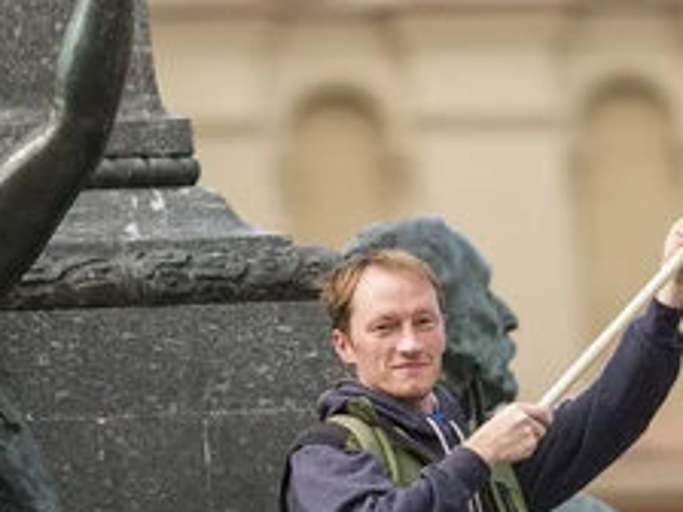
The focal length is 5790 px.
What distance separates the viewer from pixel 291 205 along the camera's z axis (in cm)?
4041

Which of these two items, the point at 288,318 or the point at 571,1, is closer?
the point at 288,318

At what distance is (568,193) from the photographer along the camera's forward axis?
1584 inches

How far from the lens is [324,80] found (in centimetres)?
4081

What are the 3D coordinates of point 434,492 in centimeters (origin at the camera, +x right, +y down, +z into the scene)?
(10, 26, 636)

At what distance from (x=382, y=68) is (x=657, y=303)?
33.9m

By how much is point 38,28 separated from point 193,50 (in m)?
32.4

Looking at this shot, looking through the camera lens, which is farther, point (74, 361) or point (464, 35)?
point (464, 35)

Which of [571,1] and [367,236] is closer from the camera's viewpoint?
[367,236]

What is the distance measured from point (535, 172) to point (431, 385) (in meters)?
33.6

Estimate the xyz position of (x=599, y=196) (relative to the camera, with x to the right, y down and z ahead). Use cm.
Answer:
(180, -42, 4054)

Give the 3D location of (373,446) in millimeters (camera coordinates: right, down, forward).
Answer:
(37, 218, 6619)

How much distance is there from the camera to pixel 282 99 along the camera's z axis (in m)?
40.8

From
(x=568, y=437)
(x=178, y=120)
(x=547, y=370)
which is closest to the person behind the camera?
(x=568, y=437)

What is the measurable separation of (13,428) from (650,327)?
41.0 inches

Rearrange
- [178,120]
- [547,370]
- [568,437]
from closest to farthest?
[568,437], [178,120], [547,370]

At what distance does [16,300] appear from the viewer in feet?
25.9

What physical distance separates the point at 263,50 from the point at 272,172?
0.91 meters

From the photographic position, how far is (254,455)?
7.79 meters

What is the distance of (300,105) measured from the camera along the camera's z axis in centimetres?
4096

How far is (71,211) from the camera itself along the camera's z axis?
318 inches

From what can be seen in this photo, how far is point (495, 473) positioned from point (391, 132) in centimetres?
3391

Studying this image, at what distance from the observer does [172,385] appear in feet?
25.7
